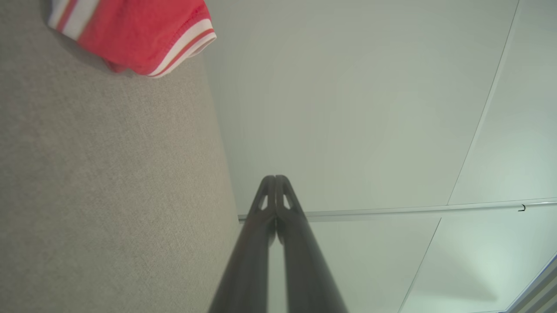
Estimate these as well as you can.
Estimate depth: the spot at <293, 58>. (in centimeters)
53.8 cm.
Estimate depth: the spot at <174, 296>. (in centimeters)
24.4 cm.
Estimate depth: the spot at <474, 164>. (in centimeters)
61.0 cm.
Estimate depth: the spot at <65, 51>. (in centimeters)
12.9 cm.
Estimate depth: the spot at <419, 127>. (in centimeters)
58.1 cm.
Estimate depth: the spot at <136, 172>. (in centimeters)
19.0 cm.
